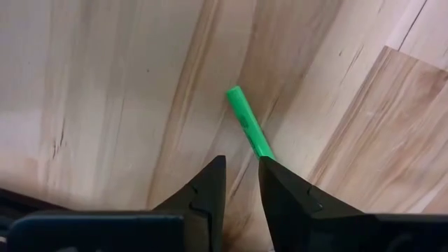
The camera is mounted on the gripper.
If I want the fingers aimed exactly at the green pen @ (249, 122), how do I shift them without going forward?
0.2 inches to the right, 0.5 inches up.
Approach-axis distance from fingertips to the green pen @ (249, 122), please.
Around 1.3 inches.
